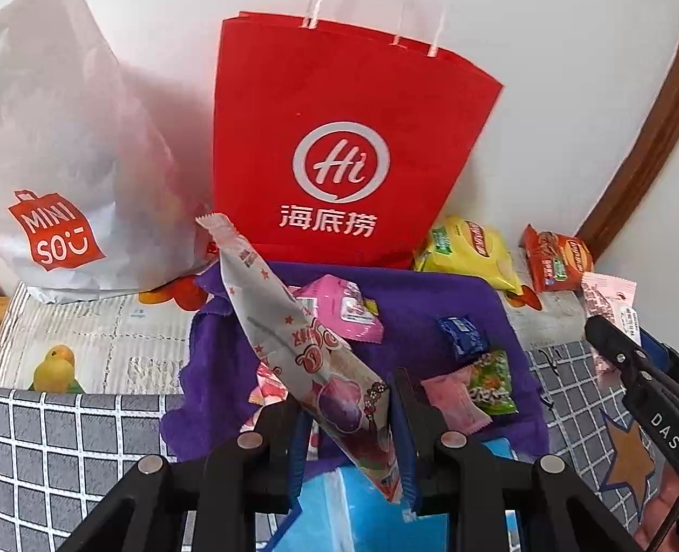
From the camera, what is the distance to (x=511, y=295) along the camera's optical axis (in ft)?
1.504

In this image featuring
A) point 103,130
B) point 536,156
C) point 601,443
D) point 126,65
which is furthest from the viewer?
point 536,156

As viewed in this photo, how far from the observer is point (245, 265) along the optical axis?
0.089m

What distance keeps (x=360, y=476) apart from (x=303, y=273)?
0.216 meters

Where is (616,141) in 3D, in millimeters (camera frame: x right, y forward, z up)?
(504, 413, 258)

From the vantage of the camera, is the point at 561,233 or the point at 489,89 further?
the point at 561,233

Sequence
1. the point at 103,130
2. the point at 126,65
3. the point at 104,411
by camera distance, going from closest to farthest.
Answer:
1. the point at 103,130
2. the point at 104,411
3. the point at 126,65

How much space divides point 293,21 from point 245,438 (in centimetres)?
33.5

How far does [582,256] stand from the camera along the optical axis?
19.96 inches

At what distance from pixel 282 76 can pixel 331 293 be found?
7.20 inches

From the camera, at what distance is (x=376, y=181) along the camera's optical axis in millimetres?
296

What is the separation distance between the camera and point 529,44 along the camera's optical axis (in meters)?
0.296

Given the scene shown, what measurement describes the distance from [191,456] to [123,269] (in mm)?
187

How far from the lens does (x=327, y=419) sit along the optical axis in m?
0.094

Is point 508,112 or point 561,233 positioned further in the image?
point 561,233

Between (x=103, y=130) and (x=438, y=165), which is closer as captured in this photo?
(x=103, y=130)

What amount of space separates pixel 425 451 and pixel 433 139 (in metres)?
0.260

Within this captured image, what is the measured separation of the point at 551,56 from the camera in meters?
0.306

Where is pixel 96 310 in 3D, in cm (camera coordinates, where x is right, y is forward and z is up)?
(-26.7, 29.1, -3.3)

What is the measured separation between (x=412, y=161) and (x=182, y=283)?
271 millimetres

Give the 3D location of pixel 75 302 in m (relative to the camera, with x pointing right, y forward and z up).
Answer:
(-0.301, 0.290, -0.025)

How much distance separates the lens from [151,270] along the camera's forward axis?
0.300 m

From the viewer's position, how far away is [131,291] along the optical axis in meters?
0.311
